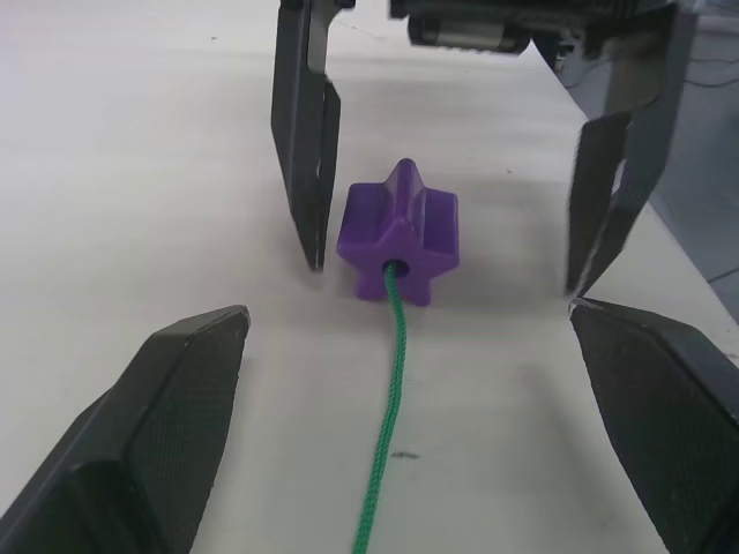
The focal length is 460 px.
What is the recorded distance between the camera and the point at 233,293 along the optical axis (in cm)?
13.1

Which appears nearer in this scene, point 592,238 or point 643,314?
point 643,314

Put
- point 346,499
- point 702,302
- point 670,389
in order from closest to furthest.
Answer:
point 670,389, point 346,499, point 702,302

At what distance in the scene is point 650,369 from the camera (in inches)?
2.82

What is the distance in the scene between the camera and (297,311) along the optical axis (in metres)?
0.128

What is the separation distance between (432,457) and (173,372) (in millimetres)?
63

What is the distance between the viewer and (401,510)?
0.311ft

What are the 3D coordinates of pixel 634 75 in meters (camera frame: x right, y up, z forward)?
(0.066, 0.050, 0.111)

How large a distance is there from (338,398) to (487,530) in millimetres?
43

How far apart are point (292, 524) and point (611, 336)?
0.237 feet

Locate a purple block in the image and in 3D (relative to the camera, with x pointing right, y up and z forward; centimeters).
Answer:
[398,246], at (0.8, 0.8, 11.4)

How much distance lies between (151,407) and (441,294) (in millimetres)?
92

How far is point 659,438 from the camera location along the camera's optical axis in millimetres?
69

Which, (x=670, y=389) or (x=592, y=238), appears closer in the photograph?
(x=670, y=389)

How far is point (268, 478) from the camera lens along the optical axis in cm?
9.7

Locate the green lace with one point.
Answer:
(394, 394)

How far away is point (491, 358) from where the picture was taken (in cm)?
12.1

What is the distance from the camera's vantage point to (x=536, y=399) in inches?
4.46

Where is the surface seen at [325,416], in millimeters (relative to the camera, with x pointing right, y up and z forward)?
(-10, -33, 107)
